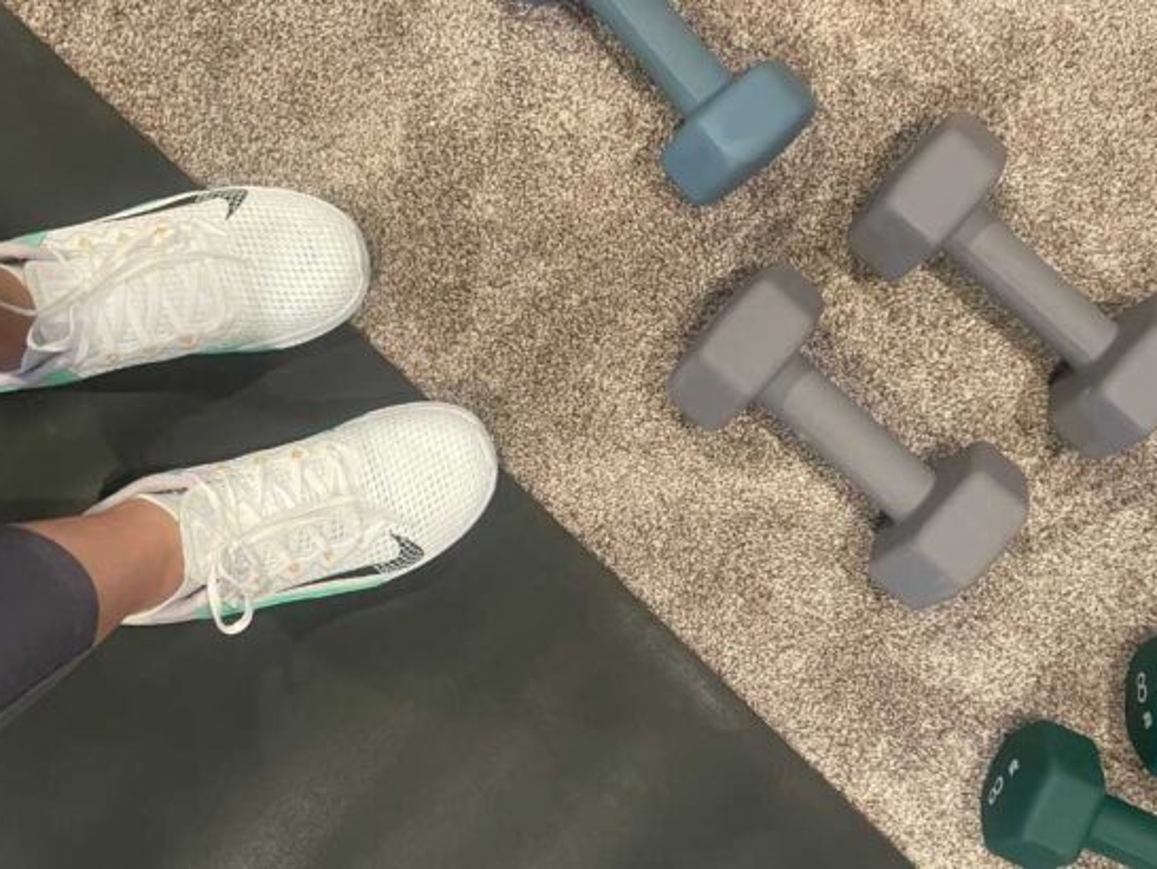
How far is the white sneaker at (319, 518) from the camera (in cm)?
94.8
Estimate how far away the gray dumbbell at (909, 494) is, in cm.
92.1
